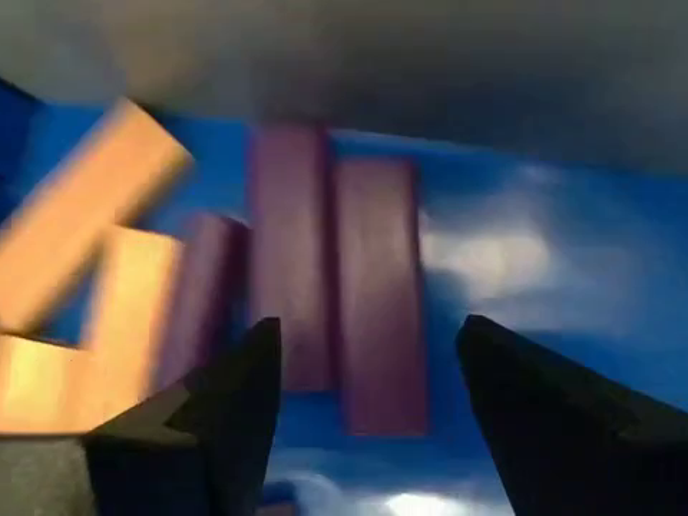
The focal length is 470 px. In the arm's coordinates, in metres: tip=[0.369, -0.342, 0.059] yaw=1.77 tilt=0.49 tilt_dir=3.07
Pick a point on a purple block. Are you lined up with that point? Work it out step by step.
Purple block: pixel (381, 353)
Going straight down, the gripper lands at: (360, 334)
Offset right in the picture ≈ 0.006 m
Offset up in the picture ≈ -0.005 m
Picture right, in the arm's axes = (cos(yaw), sin(yaw)) = (cos(1.77), sin(1.77)) = (-0.198, 0.980)
Picture up, in the arm's axes = (-sin(yaw), cos(yaw)) = (-0.980, -0.198)
Move = offset right * picture right + offset up * picture up = 0.006 * (-0.198, 0.980) + (-0.005) * (-0.980, -0.198) = (0.004, 0.007) m
Target = tip + move = (0.369, -0.342) + (0.004, 0.007) = (0.373, -0.335) m
Distance to move = sqrt(0.004^2 + 0.007^2) = 0.008 m
Lined up (within 0.02 m)? 0.008 < 0.02, so yes
